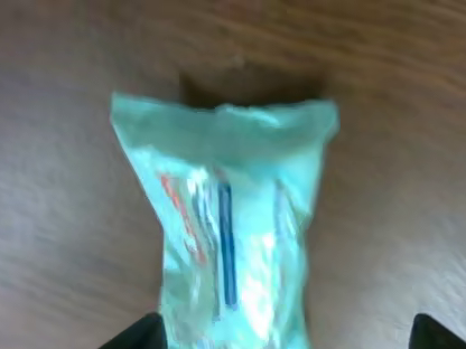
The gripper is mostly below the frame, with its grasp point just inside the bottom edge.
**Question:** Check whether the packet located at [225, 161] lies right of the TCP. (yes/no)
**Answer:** no

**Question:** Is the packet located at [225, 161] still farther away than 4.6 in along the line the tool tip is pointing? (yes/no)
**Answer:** no

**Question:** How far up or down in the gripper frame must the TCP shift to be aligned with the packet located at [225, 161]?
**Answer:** 1.2 in up

